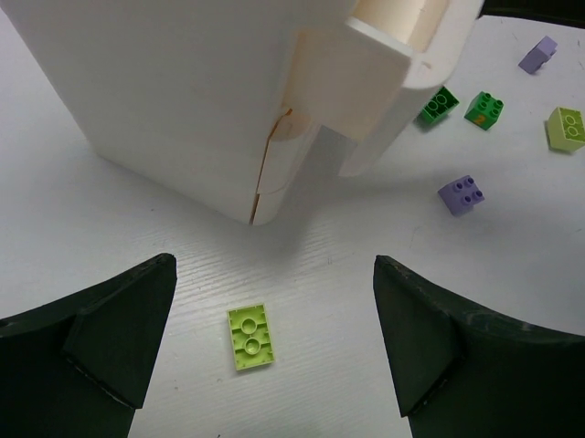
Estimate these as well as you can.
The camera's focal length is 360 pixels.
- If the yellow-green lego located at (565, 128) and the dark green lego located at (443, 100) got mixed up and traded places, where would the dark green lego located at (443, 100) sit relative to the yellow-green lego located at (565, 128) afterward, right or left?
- right
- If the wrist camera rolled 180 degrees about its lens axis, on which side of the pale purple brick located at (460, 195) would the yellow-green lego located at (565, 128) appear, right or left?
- left
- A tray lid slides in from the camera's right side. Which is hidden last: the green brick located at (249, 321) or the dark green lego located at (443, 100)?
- the green brick
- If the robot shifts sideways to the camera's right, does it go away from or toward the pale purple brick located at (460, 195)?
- toward
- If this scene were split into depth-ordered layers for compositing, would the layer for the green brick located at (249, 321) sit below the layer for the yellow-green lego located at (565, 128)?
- no
